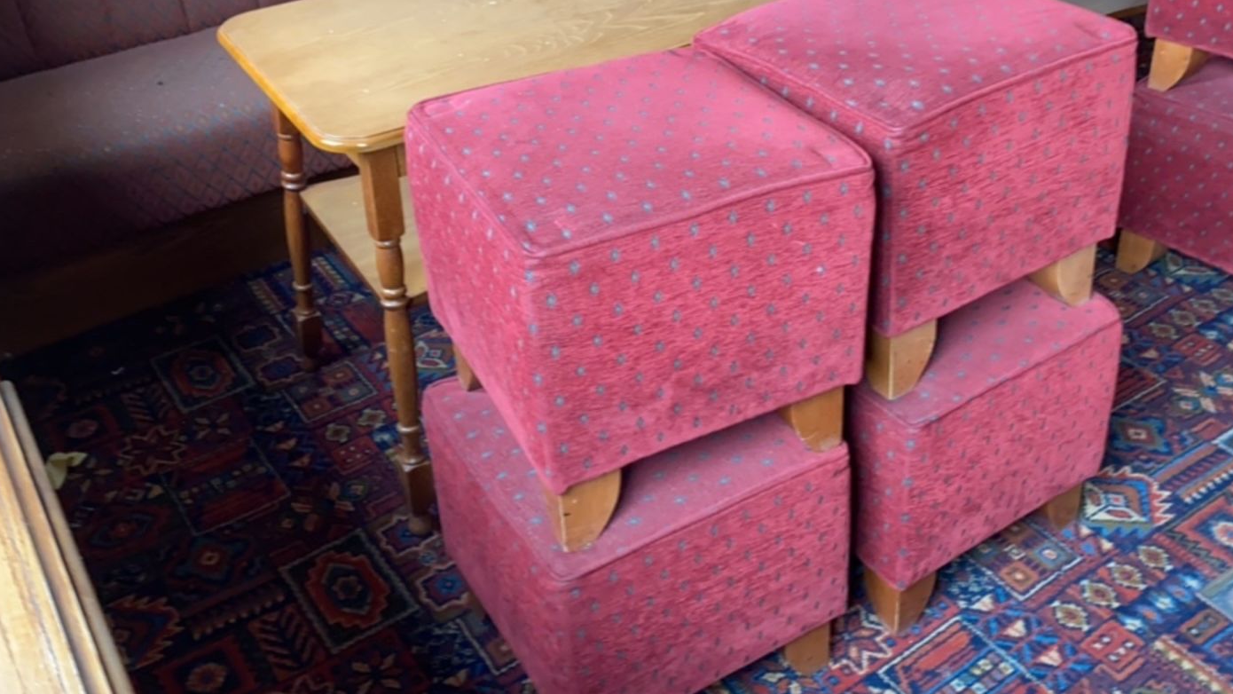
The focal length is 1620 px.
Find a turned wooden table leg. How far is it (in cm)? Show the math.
Position in the image: (398, 326)
Endpoints: (378, 152), (422, 531)
Size in pixels = sqrt((422 - 378)^2 + (531 - 152)^2) = 382 px
Physical size: about 54.0 cm
Depth = focal length * physical size / size in pixels = 1620 * 54.0 / 382 = 229.0 cm
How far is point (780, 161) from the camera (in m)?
1.792
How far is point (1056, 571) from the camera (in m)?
2.260
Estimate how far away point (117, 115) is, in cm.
274.7
